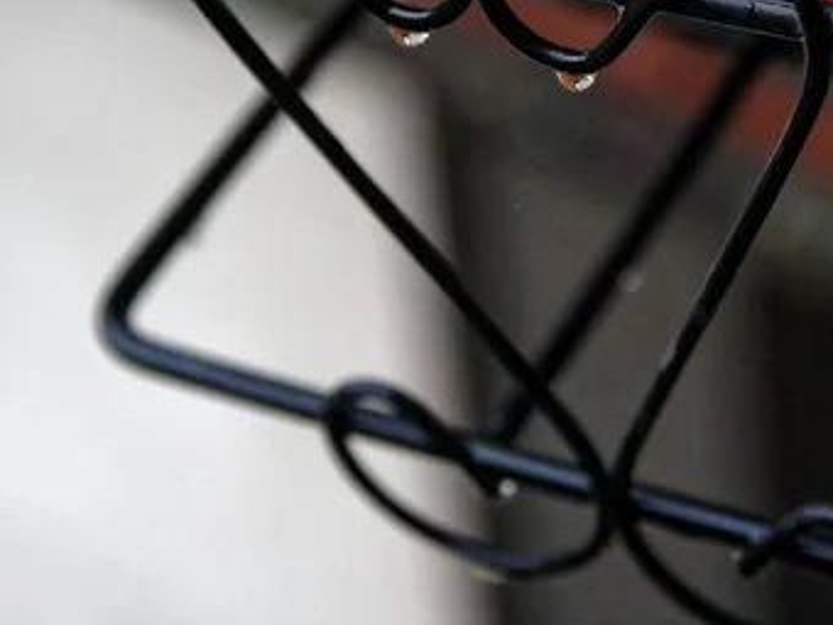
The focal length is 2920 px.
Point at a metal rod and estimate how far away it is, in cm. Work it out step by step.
Pixel: (635, 234)
Endpoints: (498, 435), (763, 42)
Apparent span = sqrt((763 - 498)**2 + (435 - 42)**2) = 474 px
Actual span ~ 9.2 cm
Depth = focal length * actual span / apparent span = 2920 * 9.2 / 474 = 56.7 cm
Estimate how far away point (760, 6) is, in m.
0.408
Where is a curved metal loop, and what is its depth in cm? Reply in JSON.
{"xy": [344, 160], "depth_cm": 46.5}
